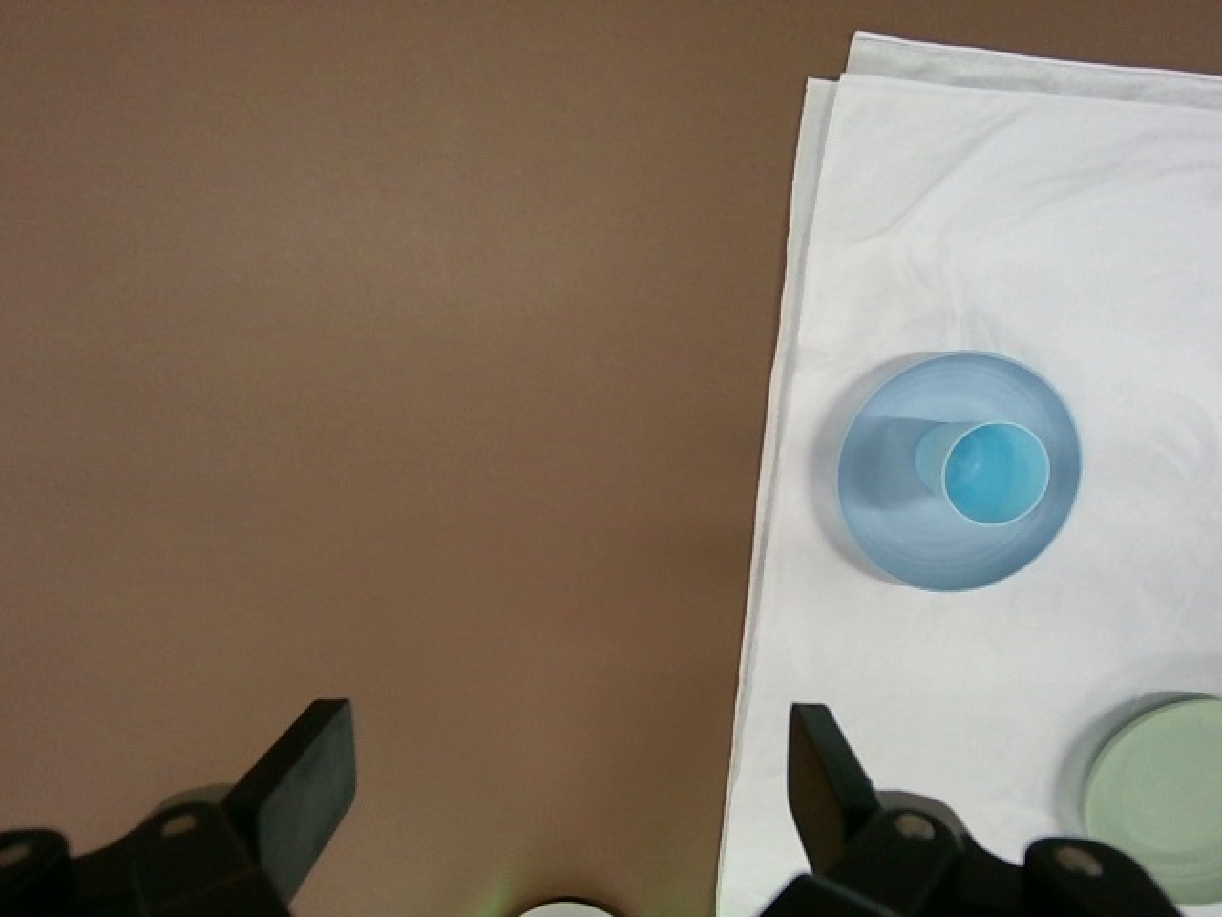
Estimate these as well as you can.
1. Quick one: is the blue plate under 150mm wide? Answer yes or no.
no
